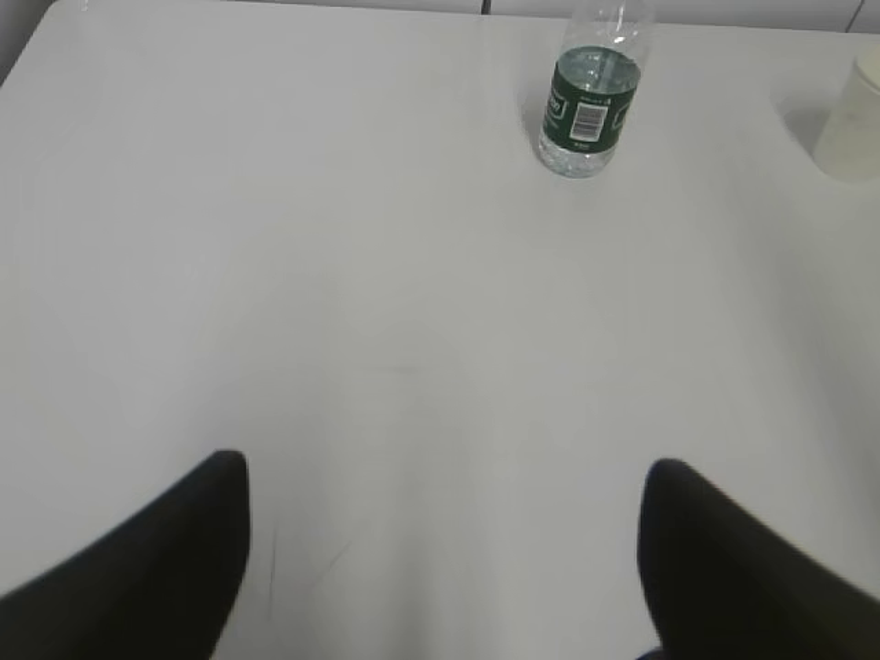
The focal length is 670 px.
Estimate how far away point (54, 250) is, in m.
0.44
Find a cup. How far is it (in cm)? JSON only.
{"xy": [847, 147], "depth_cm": 52.2}
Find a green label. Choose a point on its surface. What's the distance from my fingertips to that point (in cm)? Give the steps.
Where the fingertips would meet: at (452, 485), depth: about 12.0 cm
Green label: at (582, 120), depth: about 48.1 cm
Ahead = object depth - fingertip depth = 48.1 - 12.0 = 36.1 cm
Right of the fingertips: about 9.9 cm
Down from the fingertips: about -16.4 cm
Distance = sqrt(ahead^2 + right^2 + down^2) = sqrt(36.1^2 + 9.9^2 + (-16.4)^2) = 40.9 cm
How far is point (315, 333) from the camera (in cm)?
41.1
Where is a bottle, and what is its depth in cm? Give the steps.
Position in the image: (607, 44)
Opposite edges: (555, 72), (633, 96)
Span in pixels = sqrt((633 - 555)^2 + (96 - 72)^2) = 82 px
Physical span: about 5.6 cm
Depth = focal length * physical span / span in pixels = 670 * 5.6 / 82 = 45.8 cm
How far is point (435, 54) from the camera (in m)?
0.62
